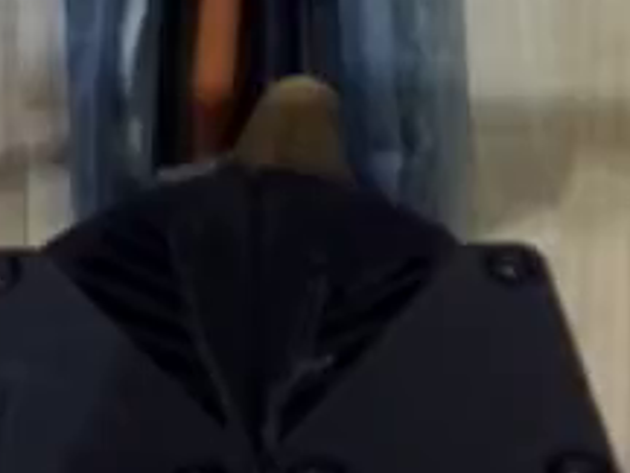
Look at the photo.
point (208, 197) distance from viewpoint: 17.6 cm
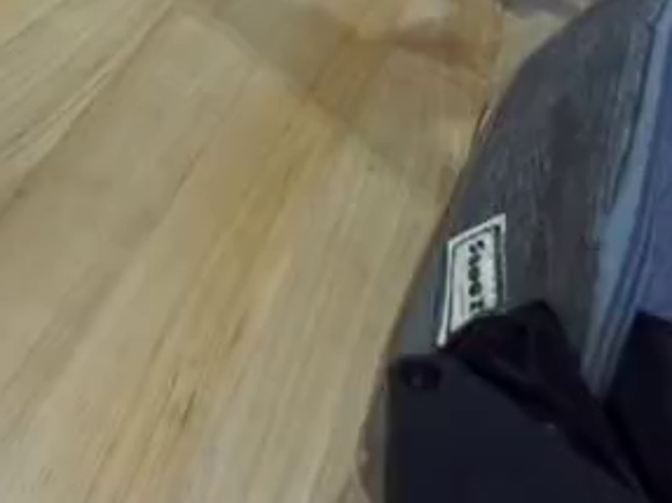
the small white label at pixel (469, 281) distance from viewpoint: 21.5 cm
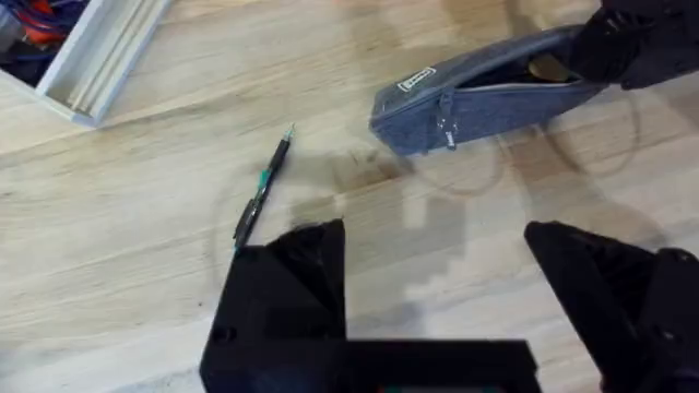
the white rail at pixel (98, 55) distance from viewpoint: 41.6 cm
